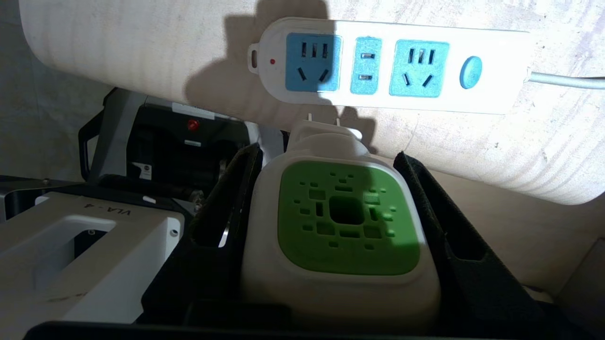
(1) How far does the power strip extend at its longest?
[A] 177 millimetres
[B] 84 millimetres
Solution: A
(2) What's the power strip's width?
[A] 24 millimetres
[B] 12 millimetres
[C] 49 millimetres
[D] 6 millimetres
Solution: C
(3) What's the range from the camera to the power strip?
[A] 317 millimetres
[B] 184 millimetres
Solution: B
